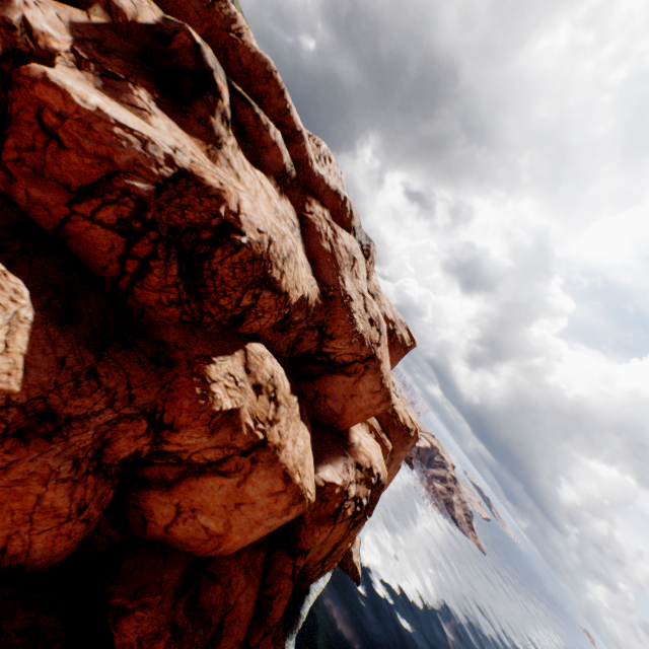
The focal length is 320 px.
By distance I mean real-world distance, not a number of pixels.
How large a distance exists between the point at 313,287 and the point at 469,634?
8527 cm

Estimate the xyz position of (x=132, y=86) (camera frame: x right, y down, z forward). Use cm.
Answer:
(-1162, -1438, 1962)

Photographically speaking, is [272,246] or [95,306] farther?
[272,246]

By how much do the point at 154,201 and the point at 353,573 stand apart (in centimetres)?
5359

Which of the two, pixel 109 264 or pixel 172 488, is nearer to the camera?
pixel 109 264

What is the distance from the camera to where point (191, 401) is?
60.3 ft

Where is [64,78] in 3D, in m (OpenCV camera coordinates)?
(-12.29, -11.62, 15.33)

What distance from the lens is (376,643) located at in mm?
42250

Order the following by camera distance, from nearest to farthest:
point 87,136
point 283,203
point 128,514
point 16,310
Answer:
point 16,310, point 87,136, point 128,514, point 283,203

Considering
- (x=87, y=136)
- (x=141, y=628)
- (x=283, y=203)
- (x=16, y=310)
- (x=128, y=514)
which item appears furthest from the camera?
(x=283, y=203)

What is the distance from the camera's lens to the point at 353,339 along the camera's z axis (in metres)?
31.8

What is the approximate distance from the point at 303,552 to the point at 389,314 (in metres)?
27.2

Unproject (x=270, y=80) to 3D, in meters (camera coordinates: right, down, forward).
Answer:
(-4.70, -21.14, 28.12)

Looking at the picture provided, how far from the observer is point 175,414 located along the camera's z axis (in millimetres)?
18484

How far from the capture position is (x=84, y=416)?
16.1 m

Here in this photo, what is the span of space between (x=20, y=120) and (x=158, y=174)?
5.92 m

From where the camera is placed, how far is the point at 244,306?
21062 millimetres

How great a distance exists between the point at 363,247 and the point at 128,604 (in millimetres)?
34990

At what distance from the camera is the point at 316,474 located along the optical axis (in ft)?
95.9

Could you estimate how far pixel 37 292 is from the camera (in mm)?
13312

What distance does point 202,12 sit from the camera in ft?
88.4

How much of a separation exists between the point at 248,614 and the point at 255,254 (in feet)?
90.8

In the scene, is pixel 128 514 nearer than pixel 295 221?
Yes
